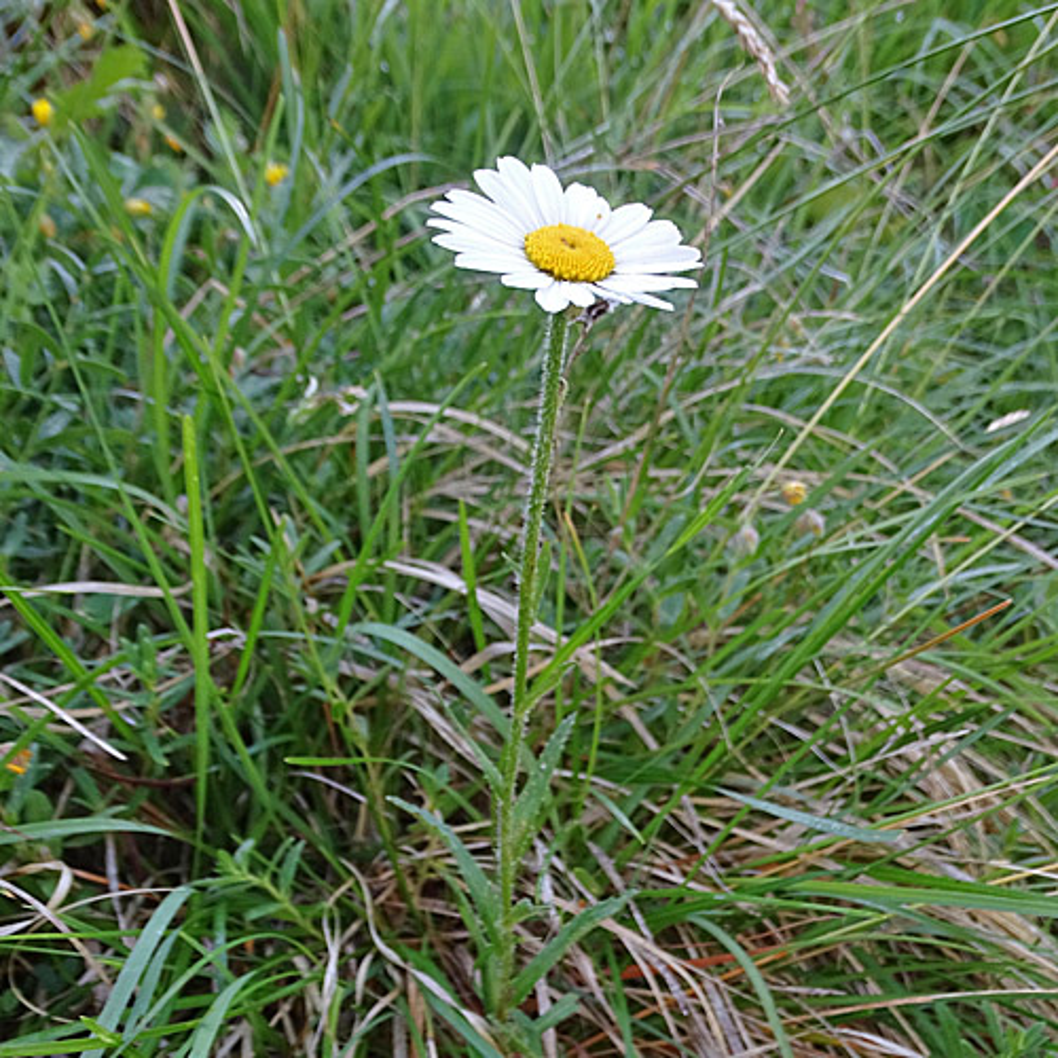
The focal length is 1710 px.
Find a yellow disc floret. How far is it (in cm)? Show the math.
Location: (570, 252)
Edges: (525, 240), (614, 265)
Size in the image = √((614 - 525)² + (265 - 240)²) = 92 px
Physical size ≈ 1.6 cm
Distance = focal length × physical size / size in the image = 1710 × 1.6 / 92 = 29.7 cm
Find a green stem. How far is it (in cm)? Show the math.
Location: (521, 650)
Edges: (496, 1012), (559, 314)
Size in the image = √((559 - 496)² + (1012 - 314)²) = 701 px
Physical size ≈ 12.2 cm
Distance = focal length × physical size / size in the image = 1710 × 12.2 / 701 = 29.8 cm
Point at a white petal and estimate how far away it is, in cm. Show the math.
Location: (646, 282)
Edges: (599, 284), (697, 284)
Size in the image = 697 - 599 = 98 px
Physical size ≈ 1.7 cm
Distance = focal length × physical size / size in the image = 1710 × 1.7 / 98 = 29.7 cm
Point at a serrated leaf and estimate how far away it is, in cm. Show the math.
Location: (566, 942)
Edges: (513, 991), (631, 891)
Size in the image = √((631 - 513)² + (991 - 891)²) = 155 px
Physical size ≈ 2.9 cm
Distance = focal length × physical size / size in the image = 1710 × 2.9 / 155 = 32.0 cm
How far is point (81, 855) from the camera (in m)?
0.363
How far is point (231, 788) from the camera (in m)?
0.377
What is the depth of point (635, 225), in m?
0.318
